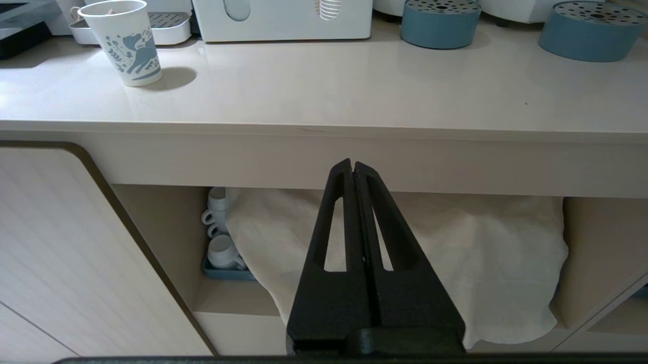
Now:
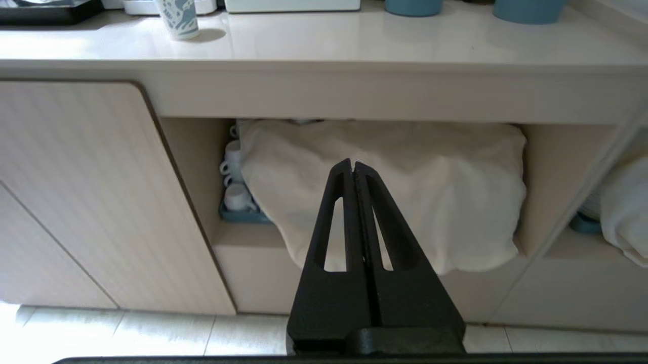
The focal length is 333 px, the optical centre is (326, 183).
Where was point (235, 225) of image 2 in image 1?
[220, 283]
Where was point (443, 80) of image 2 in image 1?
[487, 149]
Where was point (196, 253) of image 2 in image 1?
[173, 320]
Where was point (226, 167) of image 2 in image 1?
[209, 216]
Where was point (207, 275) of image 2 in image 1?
[188, 340]
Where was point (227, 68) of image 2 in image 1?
[191, 132]
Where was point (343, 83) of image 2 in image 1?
[351, 151]
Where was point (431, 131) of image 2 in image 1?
hidden
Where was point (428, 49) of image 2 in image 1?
[465, 103]
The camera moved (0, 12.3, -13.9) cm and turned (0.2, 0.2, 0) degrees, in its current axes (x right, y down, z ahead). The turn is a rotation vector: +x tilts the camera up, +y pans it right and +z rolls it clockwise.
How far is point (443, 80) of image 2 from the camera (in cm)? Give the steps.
In image 1: (487, 149)
Lens distortion: small
Corrected for the turn = (487, 149) rotated by (-0.2, -0.2, 0) degrees = (486, 150)
Shift in y = 150 - 80 = 70 px
Pixels from centre = 150 - 183 = -33 px
Depth = (focal length * move down - pixels from centre * move ahead) / shift = (333 * 12.3 - (-33) * (-13.9)) / 70 = (4095.9 - 458.7) / 70 = 3637.2 / 70 = 52.0 cm
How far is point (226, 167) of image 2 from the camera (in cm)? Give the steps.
In image 1: (209, 216)
Lens distortion: small
Corrected for the turn = (209, 216) rotated by (-0.2, -0.2, 0) degrees = (208, 217)
Shift in y = 217 - 167 = 50 px
Pixels from centre = 217 - 183 = 34 px
Depth = (focal length * move down - pixels from centre * move ahead) / shift = (333 * 12.3 - 34 * (-13.9)) / 50 = (4095.9 - (-472.6)) / 50 = 4568.5 / 50 = 91.4 cm
